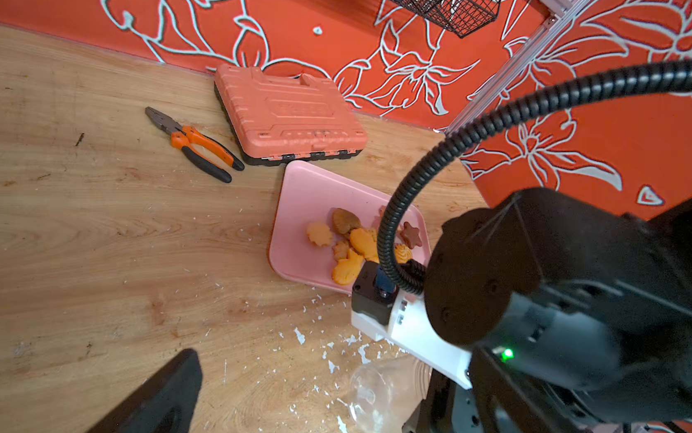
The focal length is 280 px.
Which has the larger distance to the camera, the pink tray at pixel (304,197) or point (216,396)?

The pink tray at pixel (304,197).

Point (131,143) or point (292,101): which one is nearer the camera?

Point (131,143).

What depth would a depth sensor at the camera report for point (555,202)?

Around 4.5 in.

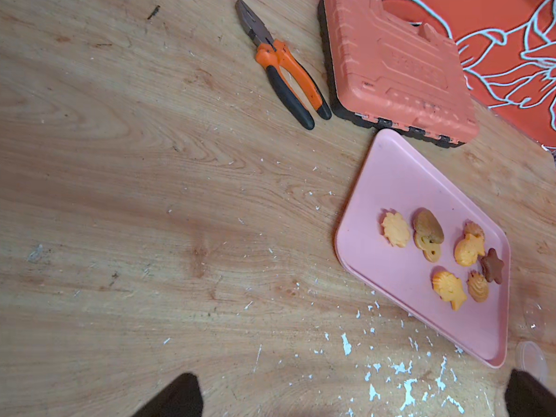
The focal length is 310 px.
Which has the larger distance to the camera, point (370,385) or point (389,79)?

Point (389,79).

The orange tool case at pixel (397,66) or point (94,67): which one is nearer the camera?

Point (94,67).

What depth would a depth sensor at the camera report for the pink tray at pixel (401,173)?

Around 17.0 in.

